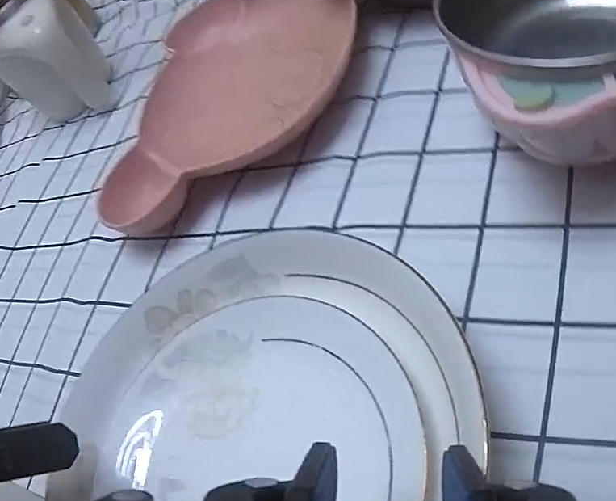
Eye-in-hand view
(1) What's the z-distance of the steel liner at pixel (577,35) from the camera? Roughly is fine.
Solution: 26 centimetres
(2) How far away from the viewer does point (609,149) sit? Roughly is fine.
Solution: 21 centimetres
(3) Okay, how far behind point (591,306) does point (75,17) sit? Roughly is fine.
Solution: 29 centimetres
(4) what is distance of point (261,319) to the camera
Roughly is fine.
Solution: 27 centimetres
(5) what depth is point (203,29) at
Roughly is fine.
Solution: 47 centimetres
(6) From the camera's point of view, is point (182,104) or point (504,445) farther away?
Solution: point (182,104)
